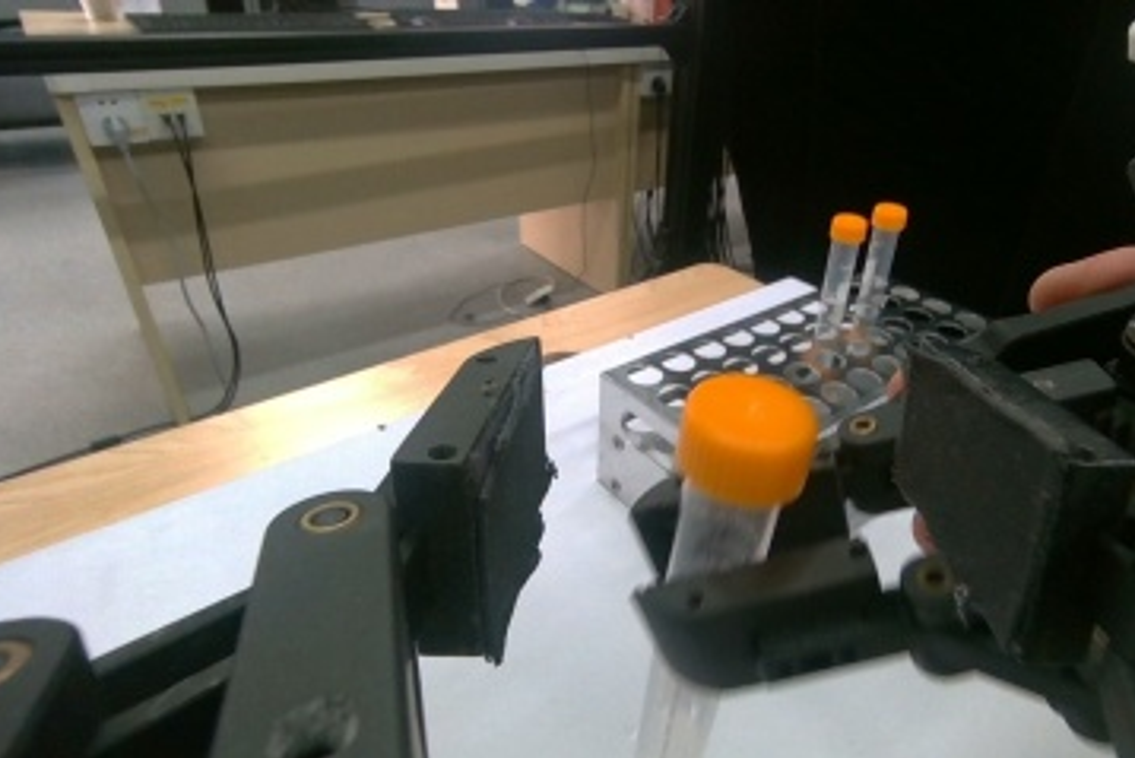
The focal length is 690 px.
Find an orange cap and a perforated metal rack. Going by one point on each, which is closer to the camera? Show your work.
Orange cap: pixel (749, 420), depth ≈ 10.3 cm
Perforated metal rack: pixel (762, 344), depth ≈ 39.2 cm
Compare the depths: 10.3 < 39.2
Closer: orange cap
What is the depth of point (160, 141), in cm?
121.2
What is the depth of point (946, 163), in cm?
115.2
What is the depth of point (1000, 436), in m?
0.079
